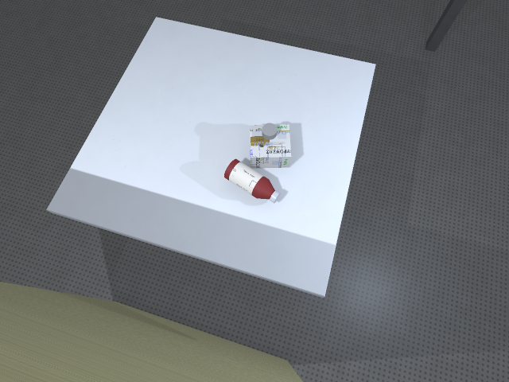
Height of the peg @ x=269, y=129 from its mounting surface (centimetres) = 1.9
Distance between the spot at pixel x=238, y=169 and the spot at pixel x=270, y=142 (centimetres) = 10.9
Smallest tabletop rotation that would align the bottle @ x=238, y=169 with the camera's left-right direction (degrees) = 35
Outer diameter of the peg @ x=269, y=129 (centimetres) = 3.8
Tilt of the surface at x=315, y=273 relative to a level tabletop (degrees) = 0
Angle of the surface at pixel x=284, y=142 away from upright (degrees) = 90
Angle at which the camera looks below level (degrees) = 68
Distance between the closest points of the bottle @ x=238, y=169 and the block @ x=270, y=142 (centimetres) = 1.2
